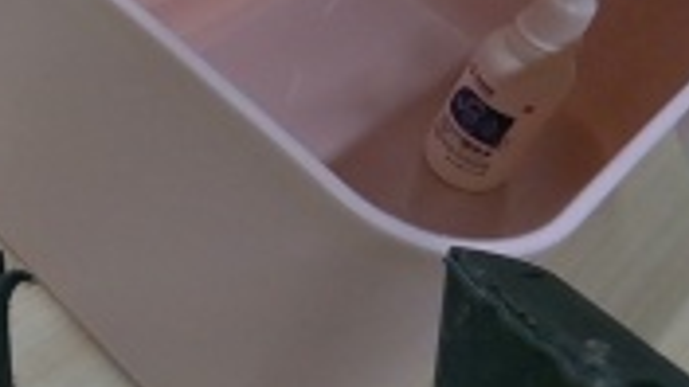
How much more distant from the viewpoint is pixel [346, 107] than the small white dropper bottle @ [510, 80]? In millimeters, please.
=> 43
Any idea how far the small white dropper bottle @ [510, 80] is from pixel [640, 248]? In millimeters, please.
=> 88
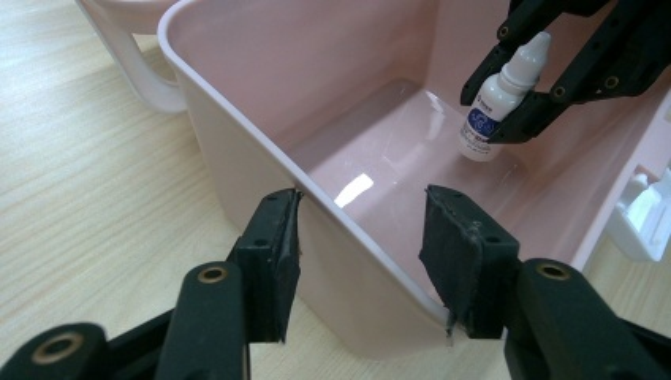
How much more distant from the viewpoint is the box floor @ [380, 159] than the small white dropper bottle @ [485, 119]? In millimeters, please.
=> 46
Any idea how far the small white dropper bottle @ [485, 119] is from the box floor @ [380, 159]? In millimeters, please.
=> 77
